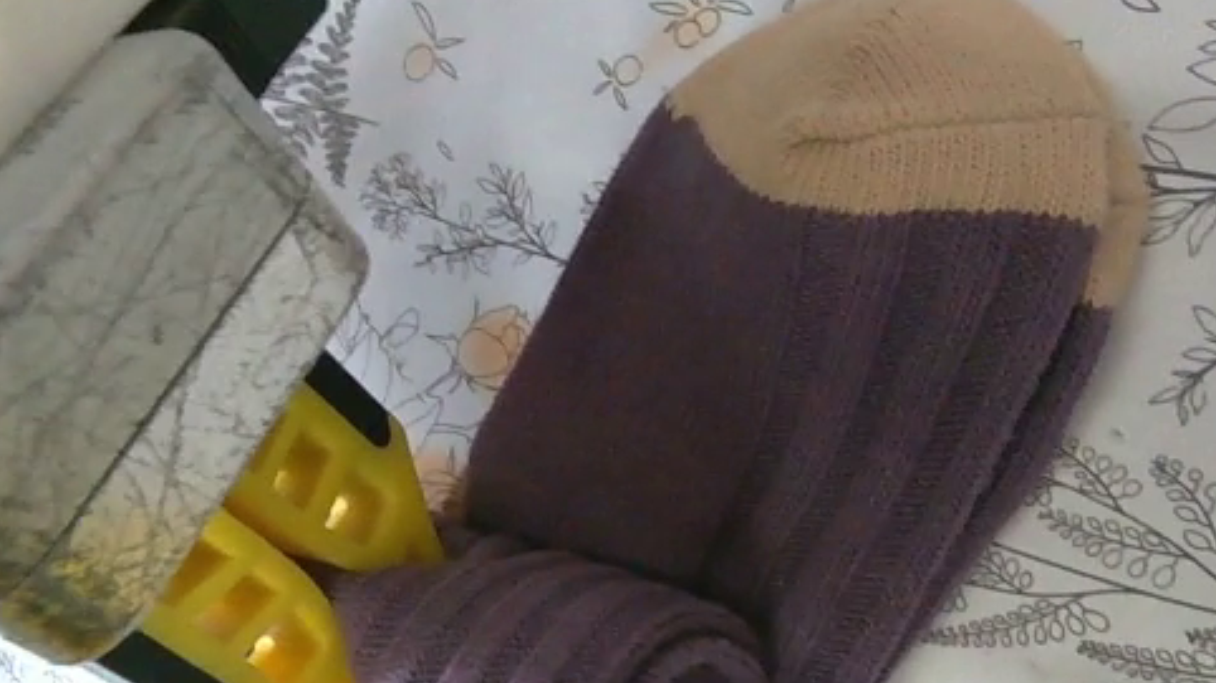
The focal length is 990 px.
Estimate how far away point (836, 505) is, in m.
0.14
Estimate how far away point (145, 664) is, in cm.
12.7
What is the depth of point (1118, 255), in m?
0.13
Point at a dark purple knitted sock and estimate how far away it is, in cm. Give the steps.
Pixel: (795, 379)
Opposite edges: (550, 305), (944, 586)
Apparent size = √((944 − 550)² + (586 − 305)²) = 484 px
Physical size ≈ 7.7 cm
Distance = focal length × physical size ÷ apparent size = 990 × 7.7 ÷ 484 = 15.8 cm
